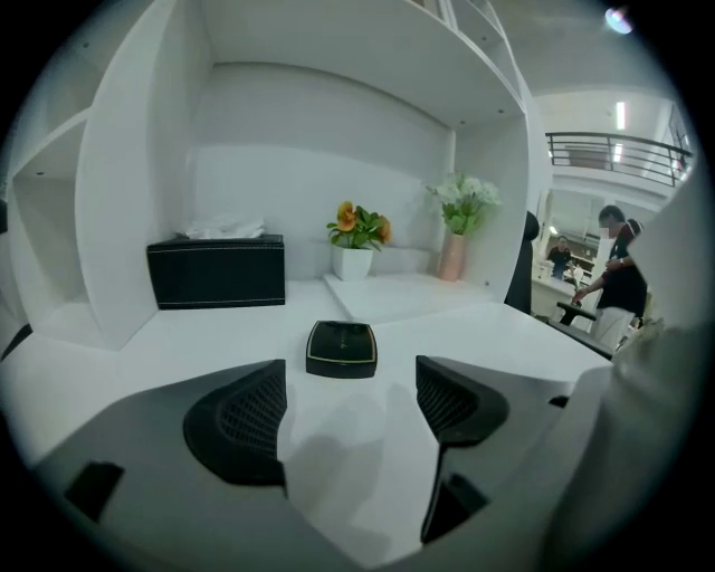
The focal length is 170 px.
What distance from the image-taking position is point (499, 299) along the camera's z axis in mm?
354

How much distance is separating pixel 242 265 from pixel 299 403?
18.8 centimetres

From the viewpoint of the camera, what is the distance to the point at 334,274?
0.371m

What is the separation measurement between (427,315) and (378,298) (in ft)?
0.288

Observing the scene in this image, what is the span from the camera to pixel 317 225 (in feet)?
1.165

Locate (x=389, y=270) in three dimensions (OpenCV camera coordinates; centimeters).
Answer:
(9.4, -2.7, 44.8)

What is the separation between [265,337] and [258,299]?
0.079 metres

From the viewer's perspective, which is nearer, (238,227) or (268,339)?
(268,339)

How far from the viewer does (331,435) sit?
0.088 m

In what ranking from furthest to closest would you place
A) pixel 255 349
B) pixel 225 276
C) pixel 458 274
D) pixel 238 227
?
pixel 458 274 > pixel 238 227 > pixel 225 276 > pixel 255 349

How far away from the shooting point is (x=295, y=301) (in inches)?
10.35

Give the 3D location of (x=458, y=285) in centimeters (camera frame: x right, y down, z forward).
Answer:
(28.7, 1.2, 42.2)

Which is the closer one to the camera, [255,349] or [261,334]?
[255,349]

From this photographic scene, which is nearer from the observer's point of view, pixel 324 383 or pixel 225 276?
pixel 324 383

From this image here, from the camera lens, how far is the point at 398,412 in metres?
0.107

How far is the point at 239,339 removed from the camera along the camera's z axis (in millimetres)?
160

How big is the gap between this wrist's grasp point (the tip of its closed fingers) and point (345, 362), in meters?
0.031

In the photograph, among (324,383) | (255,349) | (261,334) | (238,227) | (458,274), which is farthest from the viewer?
(458,274)

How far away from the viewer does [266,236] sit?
26.1 centimetres

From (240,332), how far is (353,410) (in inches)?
5.94

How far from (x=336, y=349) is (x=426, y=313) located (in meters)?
0.182

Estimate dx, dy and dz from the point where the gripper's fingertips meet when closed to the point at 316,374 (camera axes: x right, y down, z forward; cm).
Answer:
(-4.2, 3.0, 2.6)

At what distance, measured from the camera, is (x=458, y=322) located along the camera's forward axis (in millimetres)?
249

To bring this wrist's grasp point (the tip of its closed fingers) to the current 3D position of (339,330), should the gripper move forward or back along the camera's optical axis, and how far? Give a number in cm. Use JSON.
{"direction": "forward", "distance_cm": 6.2}

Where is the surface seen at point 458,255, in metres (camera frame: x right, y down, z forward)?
(0.283, -0.070, 0.413)

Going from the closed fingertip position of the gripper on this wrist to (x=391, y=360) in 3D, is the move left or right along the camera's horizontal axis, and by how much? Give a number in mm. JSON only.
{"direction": "right", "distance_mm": 30}

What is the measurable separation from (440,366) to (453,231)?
44.3cm
